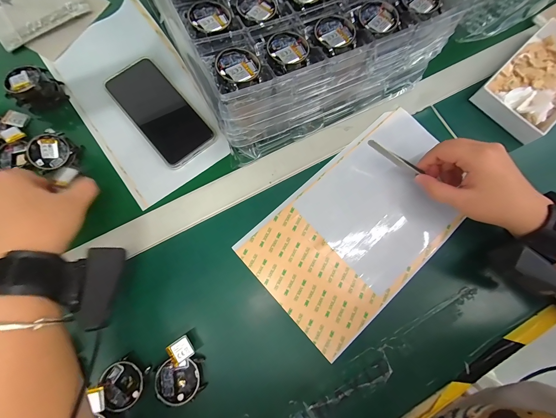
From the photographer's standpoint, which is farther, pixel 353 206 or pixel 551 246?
pixel 353 206

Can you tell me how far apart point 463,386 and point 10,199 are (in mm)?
469

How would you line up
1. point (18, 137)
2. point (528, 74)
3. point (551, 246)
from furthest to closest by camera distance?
point (528, 74)
point (18, 137)
point (551, 246)

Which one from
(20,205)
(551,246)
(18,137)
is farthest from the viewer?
(18,137)

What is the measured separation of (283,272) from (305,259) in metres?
0.031

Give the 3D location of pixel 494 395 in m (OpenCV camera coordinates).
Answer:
(0.250, 0.214, 0.292)

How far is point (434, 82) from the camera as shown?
37.2cm

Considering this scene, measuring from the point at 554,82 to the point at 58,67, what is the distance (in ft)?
2.366

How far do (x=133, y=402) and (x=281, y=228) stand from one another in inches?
9.25

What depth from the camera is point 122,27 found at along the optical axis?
376 mm

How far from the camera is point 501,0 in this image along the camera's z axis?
368 mm

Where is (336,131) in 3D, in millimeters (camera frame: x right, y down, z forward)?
(80, -105, 345)

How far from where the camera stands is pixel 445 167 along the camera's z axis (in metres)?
0.308

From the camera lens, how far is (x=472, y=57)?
36.0 centimetres

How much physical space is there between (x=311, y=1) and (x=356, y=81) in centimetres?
10.4

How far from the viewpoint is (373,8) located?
0.287 metres

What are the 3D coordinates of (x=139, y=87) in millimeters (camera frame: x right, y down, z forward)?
(-192, -168, 350)

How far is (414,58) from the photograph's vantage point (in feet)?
0.972

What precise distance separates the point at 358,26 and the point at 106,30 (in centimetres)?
36.5

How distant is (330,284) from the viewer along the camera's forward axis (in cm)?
29.8

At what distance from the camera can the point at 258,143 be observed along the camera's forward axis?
31.4 cm

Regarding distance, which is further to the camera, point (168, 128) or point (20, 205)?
point (168, 128)
